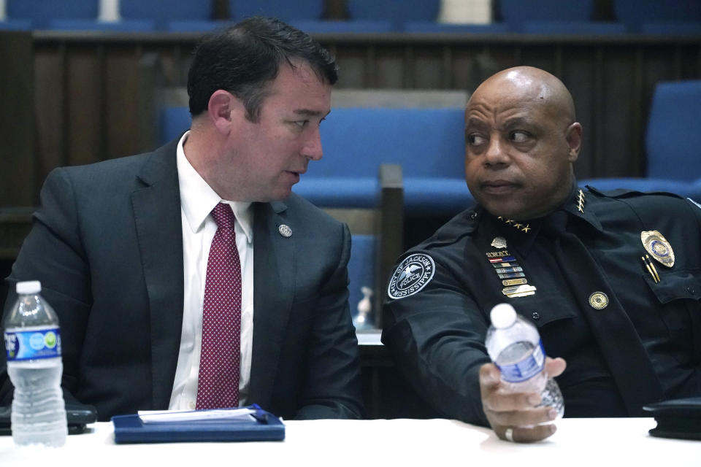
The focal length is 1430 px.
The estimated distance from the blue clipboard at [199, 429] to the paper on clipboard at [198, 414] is 0.2 feet.
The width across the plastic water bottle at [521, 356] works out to 0.2 feet.
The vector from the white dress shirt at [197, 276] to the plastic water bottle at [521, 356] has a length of 2.1 feet.
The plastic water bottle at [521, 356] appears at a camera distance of 5.8 feet.
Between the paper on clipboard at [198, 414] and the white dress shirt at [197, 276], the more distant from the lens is the white dress shirt.
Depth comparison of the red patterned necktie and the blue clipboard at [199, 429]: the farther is the red patterned necktie.
